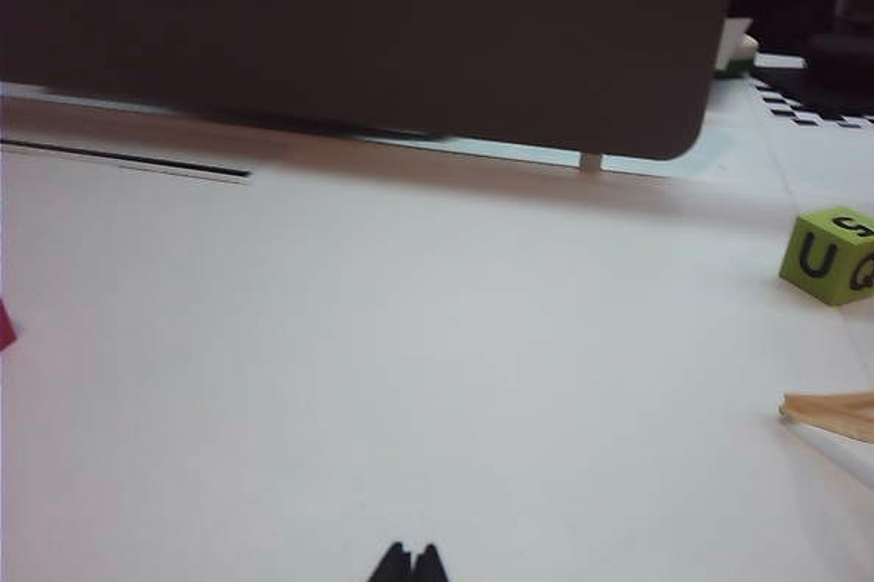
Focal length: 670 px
<question>The red block at (8, 337), relative to the gripper: left side or right side?</question>
<answer>left</answer>
<question>Looking down the gripper's axis, how far ahead of the tips is the red block at (8, 337)? I need it in m. Just the number.</question>
<answer>0.270</answer>
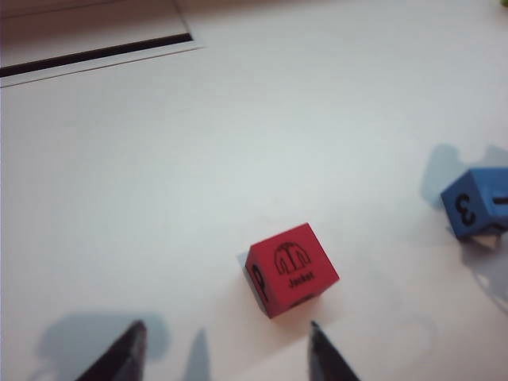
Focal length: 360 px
<question>The red block at (290, 269), relative to the gripper: left side or right side?</question>
<answer>right</answer>
<question>Looking down the gripper's axis, how far ahead of the tips is the blue block at (475, 202)? I need it in m. Just the number.</question>
<answer>0.224</answer>
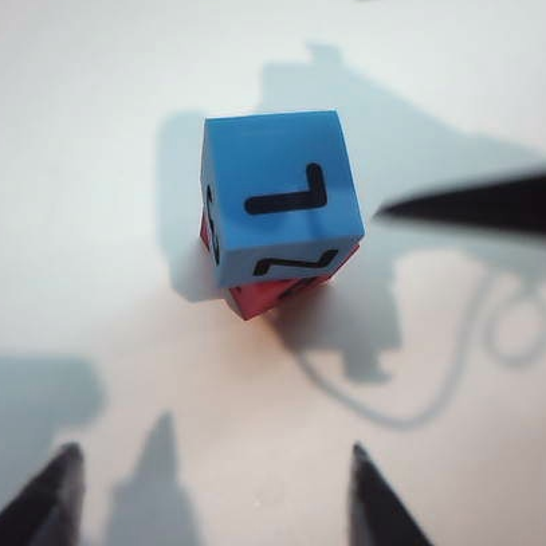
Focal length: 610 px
<question>The blue block, relative to the gripper: left side or right side?</question>
<answer>right</answer>
<question>Looking down the gripper's axis, how far ahead of the tips is the blue block? I need it in m. Just the number.</question>
<answer>0.122</answer>
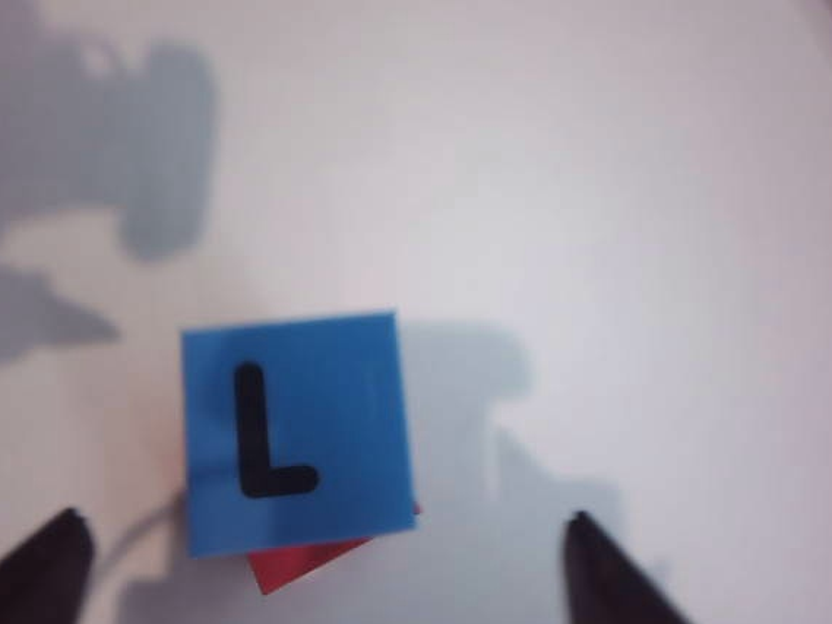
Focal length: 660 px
<question>Looking down the gripper's axis, how far ahead of the tips is the blue block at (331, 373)? I need it in m. Just the number.</question>
<answer>0.053</answer>
